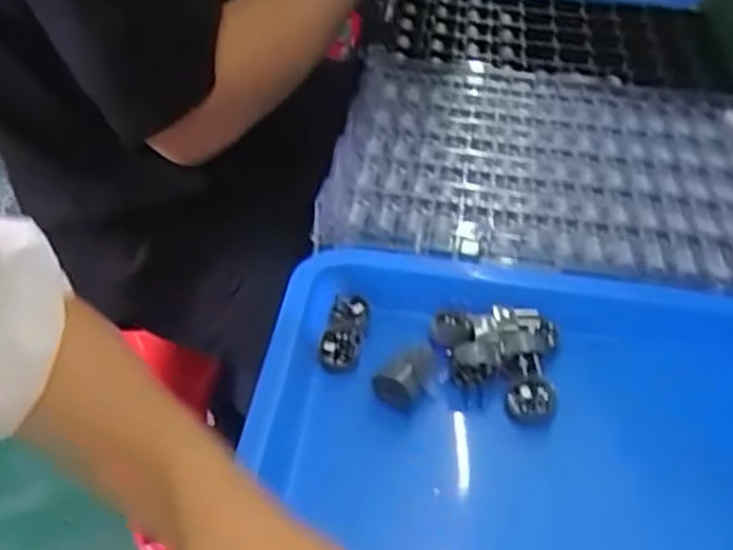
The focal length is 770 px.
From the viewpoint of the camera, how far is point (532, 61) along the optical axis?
710 mm

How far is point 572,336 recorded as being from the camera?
19.05 inches

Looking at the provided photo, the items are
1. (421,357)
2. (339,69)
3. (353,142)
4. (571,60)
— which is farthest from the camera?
(339,69)

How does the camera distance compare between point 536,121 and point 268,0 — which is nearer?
point 536,121

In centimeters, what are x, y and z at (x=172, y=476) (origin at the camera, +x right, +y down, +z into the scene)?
(-7.4, 7.7, 29.2)

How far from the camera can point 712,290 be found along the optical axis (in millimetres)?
477

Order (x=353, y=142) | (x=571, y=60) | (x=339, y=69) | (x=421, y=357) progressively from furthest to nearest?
(x=339, y=69), (x=571, y=60), (x=353, y=142), (x=421, y=357)

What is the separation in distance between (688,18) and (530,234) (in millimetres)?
422

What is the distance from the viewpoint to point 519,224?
0.513 m

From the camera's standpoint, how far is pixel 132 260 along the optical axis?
28.57 inches

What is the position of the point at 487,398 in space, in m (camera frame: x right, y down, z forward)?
(0.070, 0.072, 0.444)

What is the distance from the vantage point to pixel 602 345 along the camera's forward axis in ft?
1.594

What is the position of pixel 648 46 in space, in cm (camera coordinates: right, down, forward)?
(28.5, -23.1, 77.5)

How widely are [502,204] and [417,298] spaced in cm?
9.9

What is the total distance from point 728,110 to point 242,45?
643 millimetres

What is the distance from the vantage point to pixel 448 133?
59.4 cm

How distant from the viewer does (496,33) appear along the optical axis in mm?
766

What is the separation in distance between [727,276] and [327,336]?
0.252m

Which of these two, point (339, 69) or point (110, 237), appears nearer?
point (110, 237)

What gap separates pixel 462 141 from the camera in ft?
1.941

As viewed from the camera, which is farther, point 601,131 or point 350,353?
point 601,131

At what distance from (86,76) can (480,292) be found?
34.7 cm

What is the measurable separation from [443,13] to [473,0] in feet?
0.145
